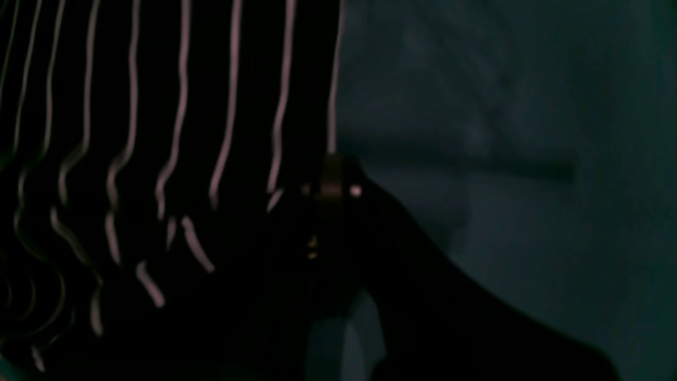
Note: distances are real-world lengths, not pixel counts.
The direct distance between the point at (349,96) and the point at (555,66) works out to eight centimetres.
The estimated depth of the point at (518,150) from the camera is twelve centimetres.
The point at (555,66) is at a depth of twelve centimetres.
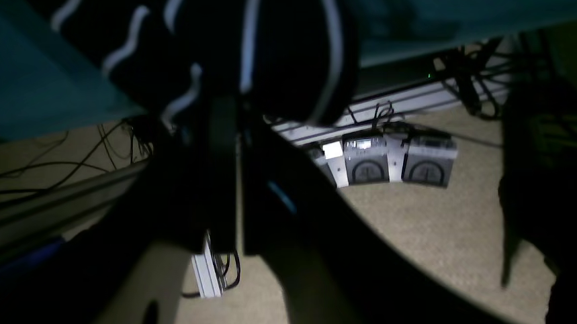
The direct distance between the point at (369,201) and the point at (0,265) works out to seventy-six centimetres.
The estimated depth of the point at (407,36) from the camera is nineteen centimetres.
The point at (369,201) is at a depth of ninety-four centimetres.
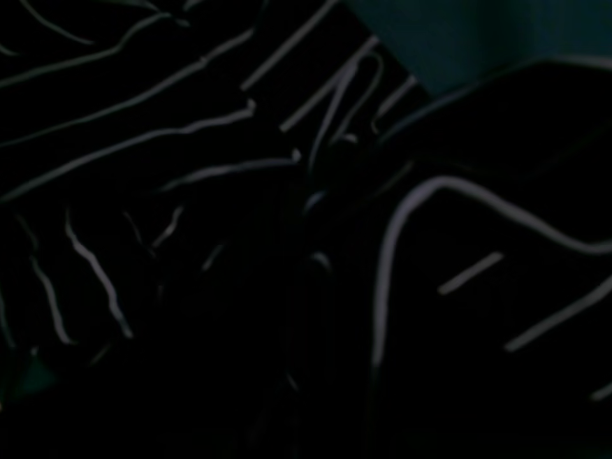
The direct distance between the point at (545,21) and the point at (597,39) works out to three centimetres.
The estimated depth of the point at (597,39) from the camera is seventeen centimetres.
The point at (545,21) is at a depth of seventeen centimetres.
